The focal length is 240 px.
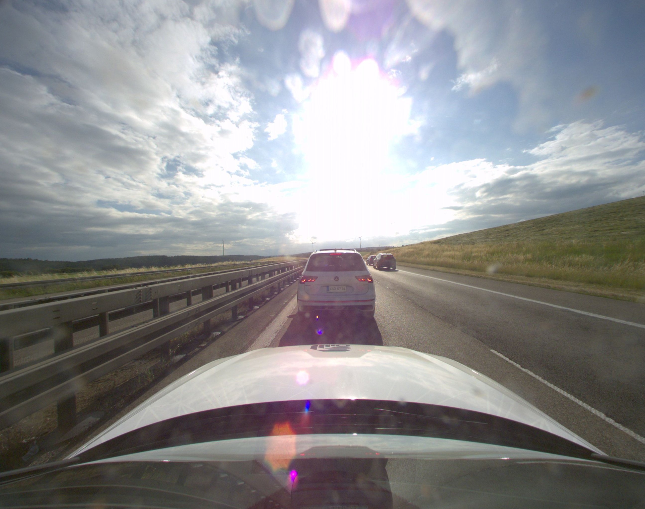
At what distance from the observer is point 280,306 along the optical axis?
726 cm

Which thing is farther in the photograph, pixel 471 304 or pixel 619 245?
pixel 619 245

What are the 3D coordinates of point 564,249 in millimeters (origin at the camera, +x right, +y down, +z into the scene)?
(22060, -309, 22425)

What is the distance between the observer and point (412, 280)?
545 inches

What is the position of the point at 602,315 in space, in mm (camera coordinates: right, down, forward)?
(6631, 1485, 5806)

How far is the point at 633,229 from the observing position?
87.3 ft

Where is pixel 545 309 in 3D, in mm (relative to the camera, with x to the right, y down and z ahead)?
(5849, 1476, 6454)

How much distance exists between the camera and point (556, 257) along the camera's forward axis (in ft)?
70.5

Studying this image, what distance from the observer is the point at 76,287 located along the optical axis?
15.2 meters

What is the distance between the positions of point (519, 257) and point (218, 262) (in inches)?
1448

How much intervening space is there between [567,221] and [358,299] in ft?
208

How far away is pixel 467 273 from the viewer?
63.3 ft

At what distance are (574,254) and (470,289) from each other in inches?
733

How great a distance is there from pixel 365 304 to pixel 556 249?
26.6 meters

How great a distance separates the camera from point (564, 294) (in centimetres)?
871

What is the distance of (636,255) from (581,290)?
1231 cm

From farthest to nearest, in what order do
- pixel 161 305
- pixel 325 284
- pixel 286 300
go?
pixel 286 300, pixel 325 284, pixel 161 305

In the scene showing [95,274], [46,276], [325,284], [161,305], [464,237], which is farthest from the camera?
[464,237]

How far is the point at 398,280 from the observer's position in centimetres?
1343

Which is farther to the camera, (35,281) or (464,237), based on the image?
(464,237)

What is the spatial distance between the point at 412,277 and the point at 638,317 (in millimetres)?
9955

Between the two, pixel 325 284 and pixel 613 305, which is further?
pixel 613 305

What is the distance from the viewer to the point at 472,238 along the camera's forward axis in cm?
6081
